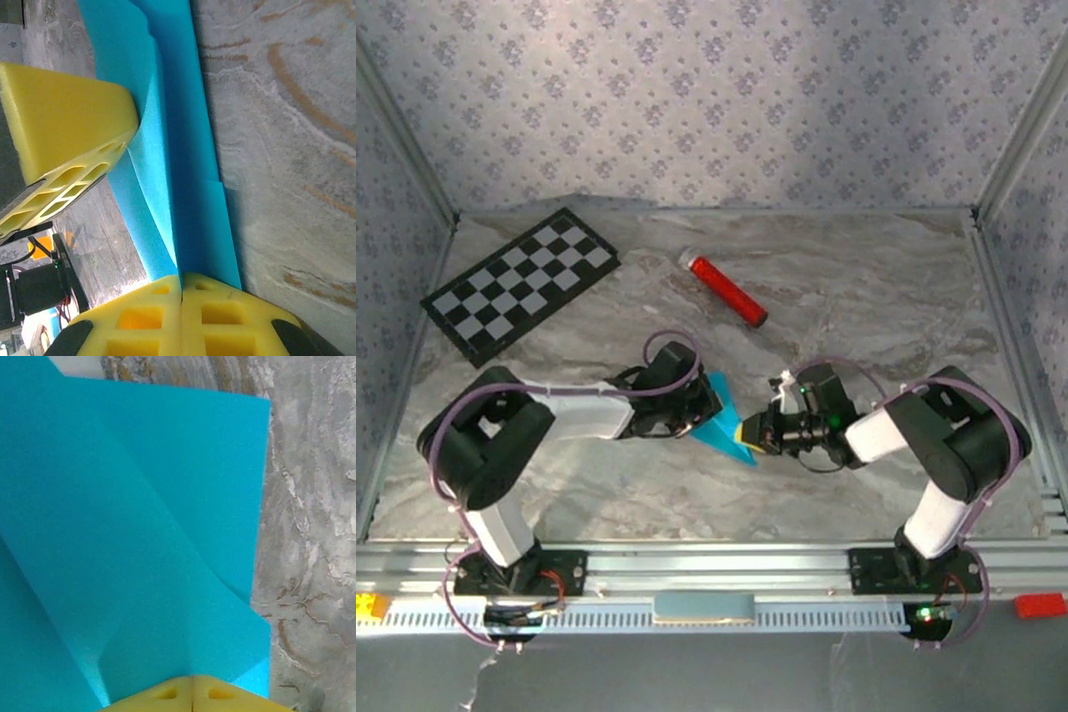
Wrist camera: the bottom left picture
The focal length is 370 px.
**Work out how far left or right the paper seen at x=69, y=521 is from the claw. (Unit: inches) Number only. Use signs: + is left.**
0.9

